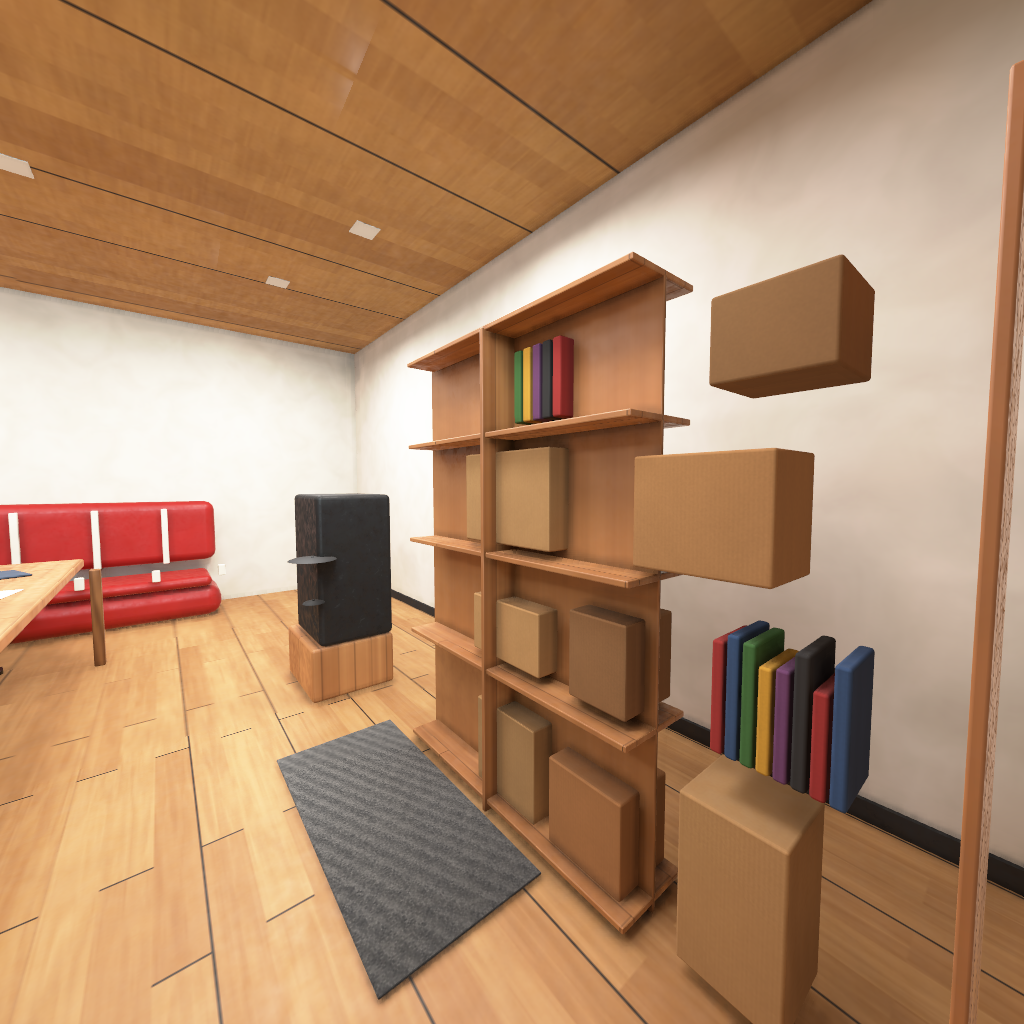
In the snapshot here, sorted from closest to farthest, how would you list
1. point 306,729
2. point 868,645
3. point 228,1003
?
point 228,1003
point 868,645
point 306,729

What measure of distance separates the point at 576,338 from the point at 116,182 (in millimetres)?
2973

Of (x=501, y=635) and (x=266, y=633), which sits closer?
(x=501, y=635)

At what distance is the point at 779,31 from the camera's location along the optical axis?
1.647 meters

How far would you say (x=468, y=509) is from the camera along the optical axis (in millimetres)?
1796

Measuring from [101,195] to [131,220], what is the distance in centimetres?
24.4

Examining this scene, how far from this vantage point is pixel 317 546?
8.216 ft

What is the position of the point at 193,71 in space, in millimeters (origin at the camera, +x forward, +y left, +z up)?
(1801, 1329, 1838)

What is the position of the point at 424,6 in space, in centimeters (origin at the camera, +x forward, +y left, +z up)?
(155.9, 31.6, 182.5)

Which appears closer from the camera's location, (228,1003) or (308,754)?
(228,1003)

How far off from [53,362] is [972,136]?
6226 mm

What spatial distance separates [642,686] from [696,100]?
249.7 cm

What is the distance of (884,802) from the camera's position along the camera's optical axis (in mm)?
1604

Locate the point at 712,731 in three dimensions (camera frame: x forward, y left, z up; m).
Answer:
(1.053, -0.489, -0.536)

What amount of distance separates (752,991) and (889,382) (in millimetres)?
1837

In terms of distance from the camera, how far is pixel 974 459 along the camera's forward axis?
139.3 centimetres

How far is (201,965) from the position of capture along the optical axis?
3.764 ft

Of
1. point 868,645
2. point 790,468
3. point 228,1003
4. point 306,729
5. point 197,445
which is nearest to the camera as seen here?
point 790,468

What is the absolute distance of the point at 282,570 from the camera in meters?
5.233

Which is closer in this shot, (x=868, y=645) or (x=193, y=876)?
(x=193, y=876)

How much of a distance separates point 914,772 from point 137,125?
14.088 ft

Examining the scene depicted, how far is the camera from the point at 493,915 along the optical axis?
1.280 metres

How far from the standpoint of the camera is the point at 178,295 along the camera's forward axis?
12.830ft
